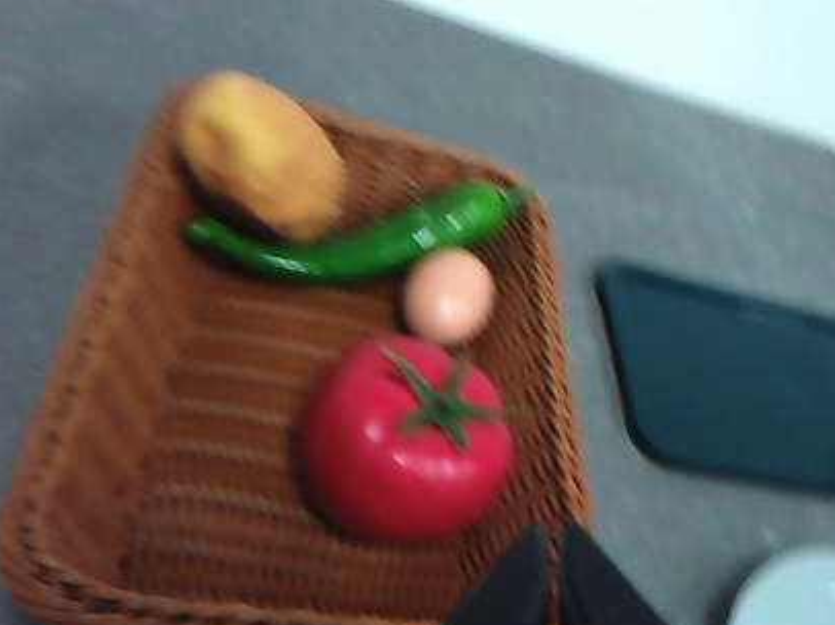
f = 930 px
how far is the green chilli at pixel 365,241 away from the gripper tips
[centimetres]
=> Something like 35.7 centimetres.
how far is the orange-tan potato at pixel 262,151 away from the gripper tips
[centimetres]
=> Something like 32.0 centimetres.
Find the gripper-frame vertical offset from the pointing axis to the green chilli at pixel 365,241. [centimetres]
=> You'd move 5.0 centimetres down.
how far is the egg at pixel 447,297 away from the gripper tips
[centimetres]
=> Something like 32.7 centimetres.
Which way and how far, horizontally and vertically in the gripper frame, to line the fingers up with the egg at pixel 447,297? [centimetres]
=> You'd move 5.2 centimetres left and 7.0 centimetres down.
